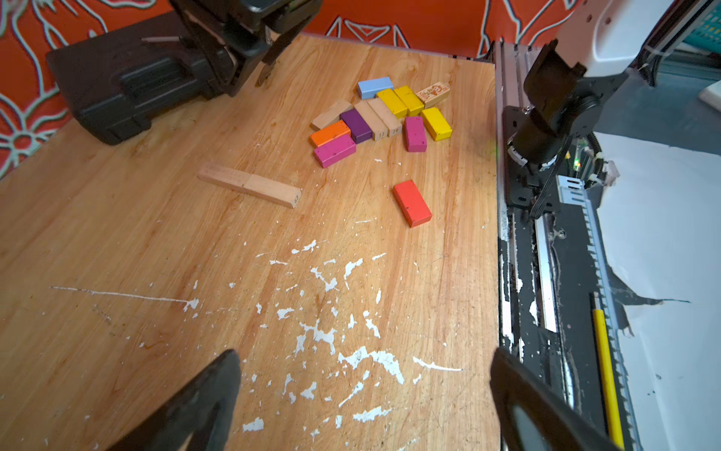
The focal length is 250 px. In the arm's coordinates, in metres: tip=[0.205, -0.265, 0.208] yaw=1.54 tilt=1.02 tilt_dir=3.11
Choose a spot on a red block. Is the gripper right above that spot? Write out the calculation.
Red block: pixel (417, 212)
Going straight down, the gripper lands at: (366, 374)
Gap right in the image ≈ 0.069 m
Gap up in the image ≈ 0.175 m
Image right, in the arm's axes = (cos(yaw), sin(yaw)) = (cos(1.54), sin(1.54)) = (0.031, 1.000)
Image up, in the arm's axes = (-sin(yaw), cos(yaw)) = (-1.000, 0.031)
Move = gap right × image right + gap up × image up = 0.069 × (0.031, 1.000) + 0.175 × (-1.000, 0.031) = (-0.173, 0.074) m
New position = tip + move = (0.205, -0.265) + (-0.173, 0.074) = (0.032, -0.191) m
Length of the move = √((-0.173)² + 0.074²) = 0.188 m
Lined up (within 0.02 m)? 0.188 ≥ 0.02, so no
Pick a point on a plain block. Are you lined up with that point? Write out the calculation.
Plain block: pixel (331, 152)
Going straight down, the gripper lands at: (366, 374)
Gap right in the image ≈ -0.050 m
Gap up in the image ≈ 0.273 m
Image right, in the arm's axes = (cos(yaw), sin(yaw)) = (cos(1.54), sin(1.54)) = (0.031, 1.000)
Image up, in the arm's axes = (-sin(yaw), cos(yaw)) = (-1.000, 0.031)
Move = gap right × image right + gap up × image up = -0.050 × (0.031, 1.000) + 0.273 × (-1.000, 0.031) = (-0.275, -0.042) m
New position = tip + move = (0.205, -0.265) + (-0.275, -0.042) = (-0.070, -0.307) m
Length of the move = √((-0.275)² + (-0.042)²) = 0.278 m
Lined up (within 0.02 m)? 0.278 ≥ 0.02, so no
